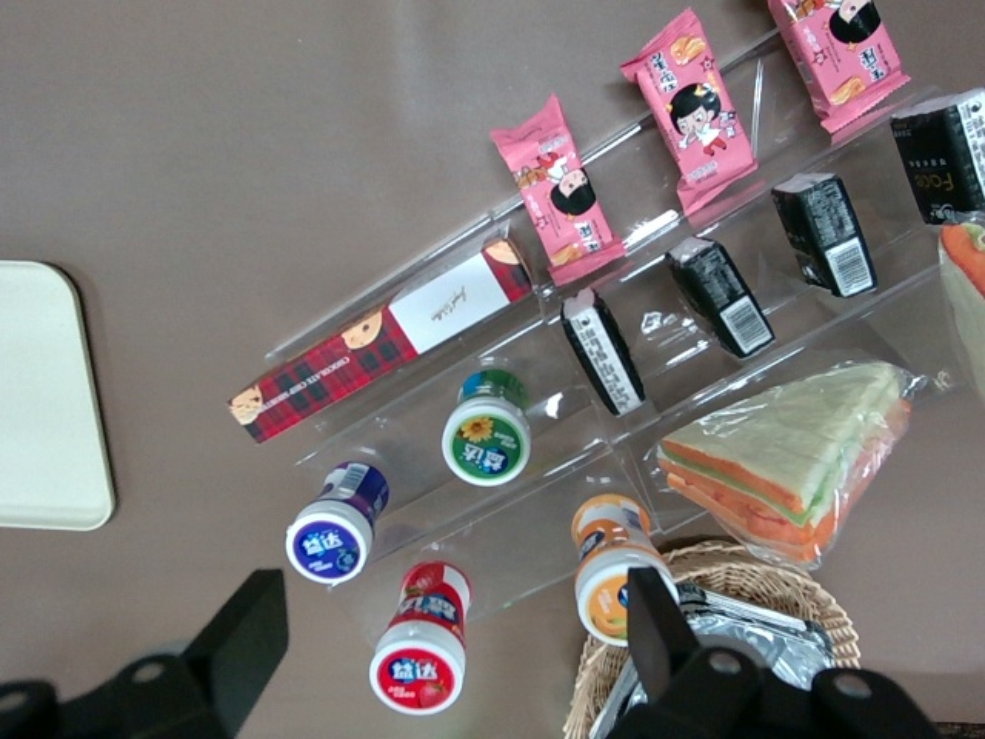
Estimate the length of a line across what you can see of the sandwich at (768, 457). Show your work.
Actual size ≈ 11.1 cm
Edge pixels: (723, 526), (825, 372)
Size in pixels = sqrt((825 - 723)^2 + (526 - 372)^2) = 185 px
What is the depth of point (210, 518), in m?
0.588
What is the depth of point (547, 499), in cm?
44.2
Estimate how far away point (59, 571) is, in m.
0.619
